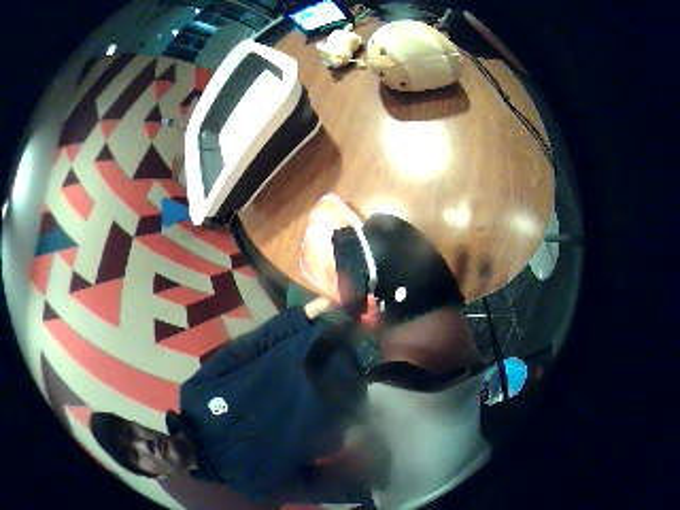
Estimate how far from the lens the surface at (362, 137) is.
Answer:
0.20 m
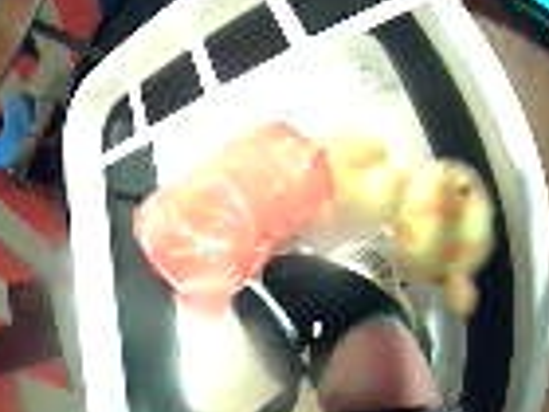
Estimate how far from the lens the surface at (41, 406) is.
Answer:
0.87 m
